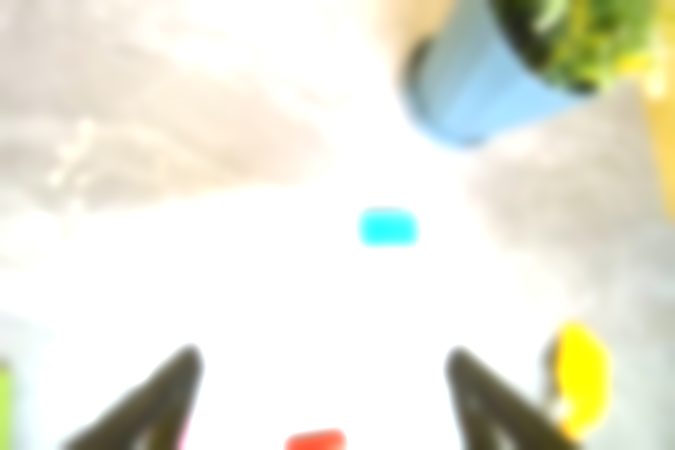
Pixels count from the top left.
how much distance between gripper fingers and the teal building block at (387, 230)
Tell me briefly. Measured at the fingertips, my distance to the teal building block at (387, 230) is 18 centimeters.
